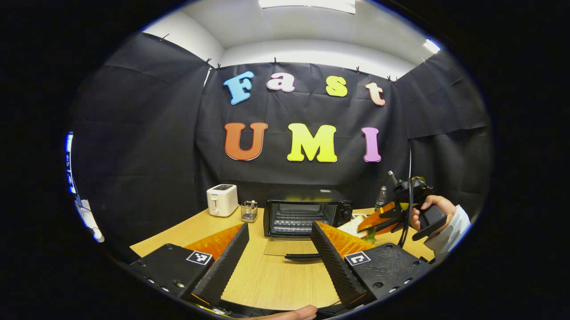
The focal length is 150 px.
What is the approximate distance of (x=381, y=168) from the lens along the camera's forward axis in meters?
0.861

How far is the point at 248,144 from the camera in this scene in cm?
92.9

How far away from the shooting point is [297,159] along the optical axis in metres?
0.909

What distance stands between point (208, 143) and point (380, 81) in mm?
1544

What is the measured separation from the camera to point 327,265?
7.9 centimetres

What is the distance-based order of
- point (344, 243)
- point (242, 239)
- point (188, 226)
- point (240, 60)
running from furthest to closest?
point (240, 60) → point (188, 226) → point (242, 239) → point (344, 243)

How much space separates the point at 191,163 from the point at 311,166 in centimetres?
82.6

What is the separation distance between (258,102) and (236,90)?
0.770ft

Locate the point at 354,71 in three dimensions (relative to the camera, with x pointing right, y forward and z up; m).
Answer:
(0.624, 0.872, 0.907)

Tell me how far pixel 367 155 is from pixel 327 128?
0.363 metres

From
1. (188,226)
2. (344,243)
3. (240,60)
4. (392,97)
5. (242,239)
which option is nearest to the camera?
(344,243)

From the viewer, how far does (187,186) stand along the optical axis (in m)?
0.810

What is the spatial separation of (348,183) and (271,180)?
0.516 meters

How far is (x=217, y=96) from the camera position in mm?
920

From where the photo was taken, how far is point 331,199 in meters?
0.484

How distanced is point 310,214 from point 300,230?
0.565ft

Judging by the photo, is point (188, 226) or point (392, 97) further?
point (392, 97)

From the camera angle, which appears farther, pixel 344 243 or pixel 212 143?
pixel 212 143

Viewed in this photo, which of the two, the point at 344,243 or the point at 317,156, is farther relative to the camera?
the point at 317,156

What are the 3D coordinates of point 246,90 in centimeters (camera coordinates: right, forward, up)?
(-28.5, 94.6, 64.3)

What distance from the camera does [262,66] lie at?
0.937 m

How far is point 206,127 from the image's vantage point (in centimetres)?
88.6

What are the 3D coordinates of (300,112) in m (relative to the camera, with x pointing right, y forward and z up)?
(0.126, 0.927, 0.399)
